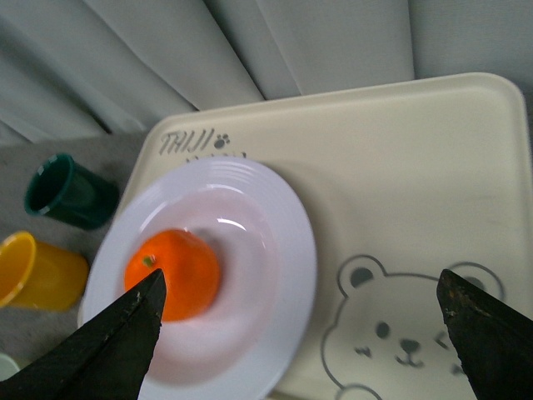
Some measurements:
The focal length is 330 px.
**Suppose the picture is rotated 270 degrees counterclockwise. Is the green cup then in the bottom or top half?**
top

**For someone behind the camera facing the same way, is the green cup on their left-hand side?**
yes

